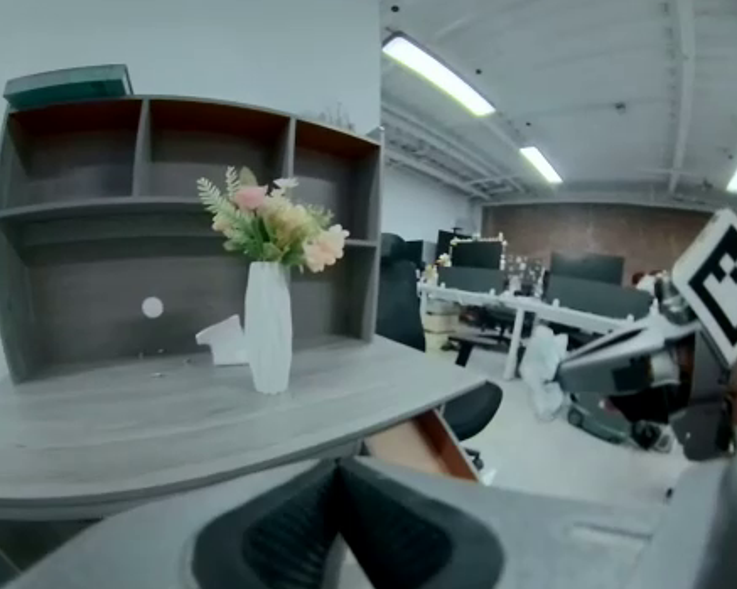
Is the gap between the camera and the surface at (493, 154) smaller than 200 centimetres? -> no
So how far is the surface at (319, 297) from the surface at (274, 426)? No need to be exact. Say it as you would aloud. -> forty-nine centimetres
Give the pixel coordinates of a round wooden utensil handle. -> not found
